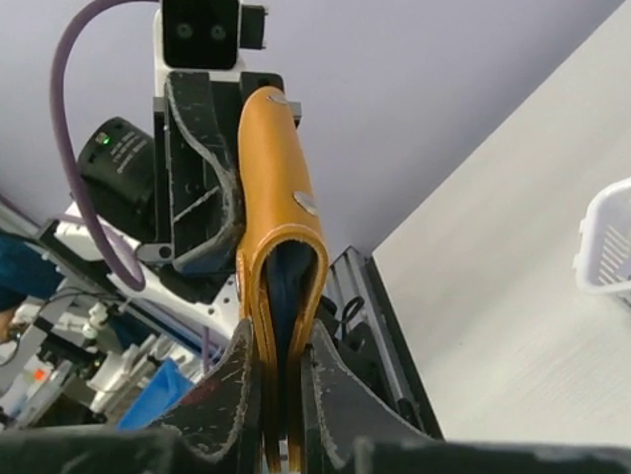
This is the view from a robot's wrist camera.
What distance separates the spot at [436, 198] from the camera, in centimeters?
71.6 cm
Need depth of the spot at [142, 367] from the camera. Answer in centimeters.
134.9 cm
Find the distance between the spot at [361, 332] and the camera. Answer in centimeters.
62.8 cm
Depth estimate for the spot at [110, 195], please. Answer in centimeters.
32.6 cm
